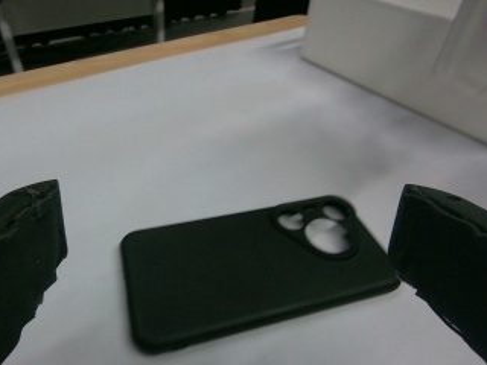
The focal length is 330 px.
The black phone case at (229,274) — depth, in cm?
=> Approximately 19.4 centimetres.
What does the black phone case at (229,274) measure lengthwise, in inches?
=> It measures roughly 6.3 inches.
